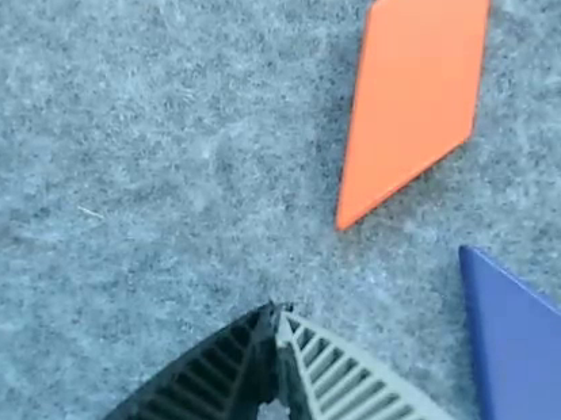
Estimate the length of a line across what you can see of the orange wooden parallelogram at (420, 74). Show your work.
True span ≈ 2.5 cm
Opposite edges: (358, 65), (478, 84)
Span in pixels = √((478 - 358)² + (84 - 65)²) = 121 px
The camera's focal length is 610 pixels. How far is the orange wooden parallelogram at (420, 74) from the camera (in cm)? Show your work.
Distance = focal length × true span / span in pixels = 610 × 2.5 / 121 = 12.6 cm
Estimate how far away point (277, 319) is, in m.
0.12
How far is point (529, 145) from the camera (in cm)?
13.3
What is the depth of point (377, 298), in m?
0.13
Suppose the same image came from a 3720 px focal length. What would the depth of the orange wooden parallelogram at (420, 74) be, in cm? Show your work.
Distance = focal length × true span / span in pixels = 3720 × 2.5 / 121 = 76.9 cm
